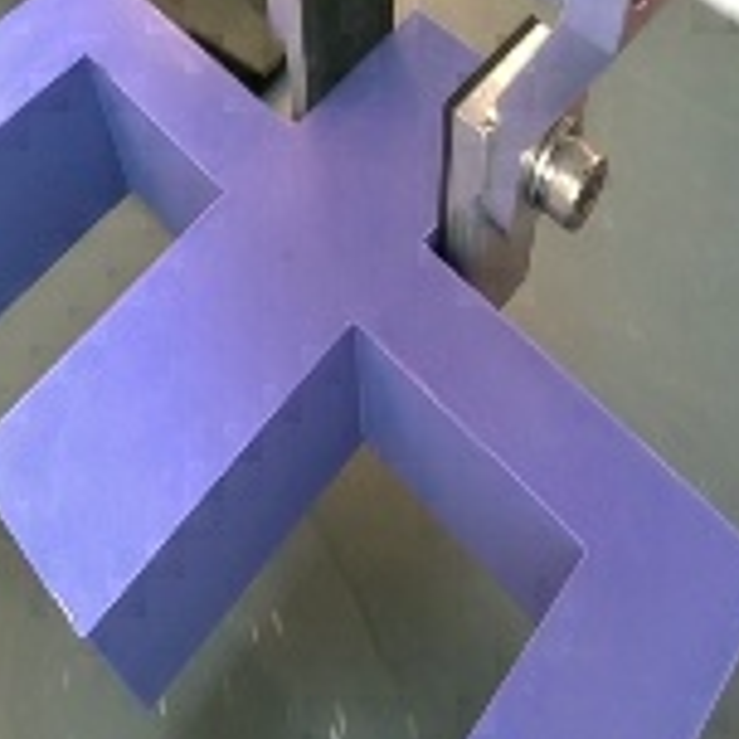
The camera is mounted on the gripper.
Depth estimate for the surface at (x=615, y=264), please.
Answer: Looks like 23.2 cm.
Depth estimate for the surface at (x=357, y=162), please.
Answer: Looks like 13.2 cm.
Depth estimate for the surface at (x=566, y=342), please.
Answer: Looks like 22.1 cm.
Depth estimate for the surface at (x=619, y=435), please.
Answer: Looks like 10.8 cm.
